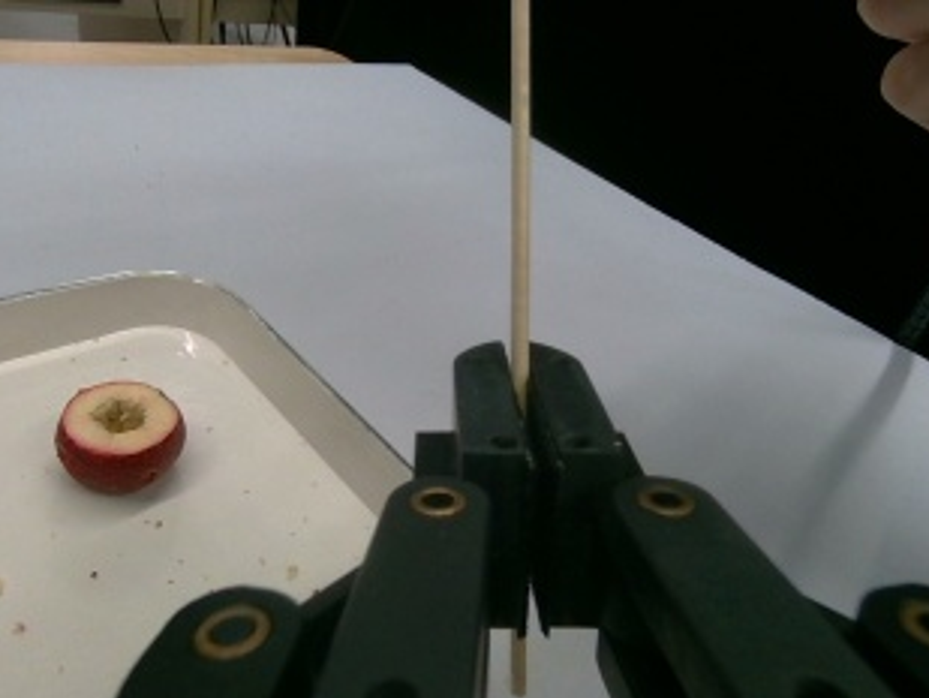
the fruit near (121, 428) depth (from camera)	16.9 cm
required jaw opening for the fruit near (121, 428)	2.8 cm
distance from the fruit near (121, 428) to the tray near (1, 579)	4.3 cm
